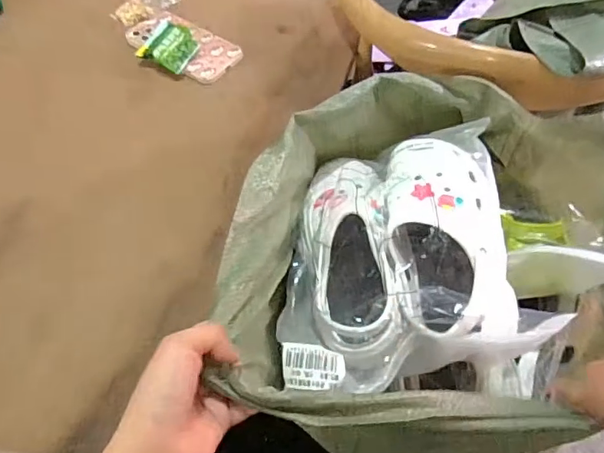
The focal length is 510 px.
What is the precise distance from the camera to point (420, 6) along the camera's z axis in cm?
100.6

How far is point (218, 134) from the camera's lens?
65.1 cm

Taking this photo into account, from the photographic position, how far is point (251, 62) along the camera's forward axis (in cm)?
70.6

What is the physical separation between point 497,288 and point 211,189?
337 mm

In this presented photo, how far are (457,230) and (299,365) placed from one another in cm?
19.8

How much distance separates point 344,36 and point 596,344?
0.54 meters

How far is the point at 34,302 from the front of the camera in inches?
20.71

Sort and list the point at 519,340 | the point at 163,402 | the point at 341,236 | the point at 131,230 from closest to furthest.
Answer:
1. the point at 163,402
2. the point at 519,340
3. the point at 341,236
4. the point at 131,230

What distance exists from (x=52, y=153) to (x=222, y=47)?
10.22 inches

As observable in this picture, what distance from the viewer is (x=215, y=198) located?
1.974 ft

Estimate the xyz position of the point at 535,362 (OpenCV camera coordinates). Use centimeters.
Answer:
(29.5, 17.2, 62.7)

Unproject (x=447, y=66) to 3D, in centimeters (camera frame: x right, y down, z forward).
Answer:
(18.4, -20.3, 63.5)

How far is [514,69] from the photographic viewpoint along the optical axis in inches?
23.99

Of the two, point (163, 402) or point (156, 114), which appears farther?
point (156, 114)

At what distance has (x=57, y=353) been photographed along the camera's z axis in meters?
0.49

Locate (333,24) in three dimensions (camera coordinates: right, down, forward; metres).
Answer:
(0.047, -0.301, 0.757)

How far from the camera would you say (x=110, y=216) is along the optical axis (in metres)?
0.59

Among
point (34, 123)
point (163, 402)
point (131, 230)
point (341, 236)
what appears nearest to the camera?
point (163, 402)

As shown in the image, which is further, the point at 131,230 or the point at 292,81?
the point at 292,81

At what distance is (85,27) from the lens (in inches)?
29.60

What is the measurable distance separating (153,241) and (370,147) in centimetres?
28.9

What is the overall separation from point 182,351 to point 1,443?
25.2 cm

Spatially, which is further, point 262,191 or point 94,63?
point 94,63
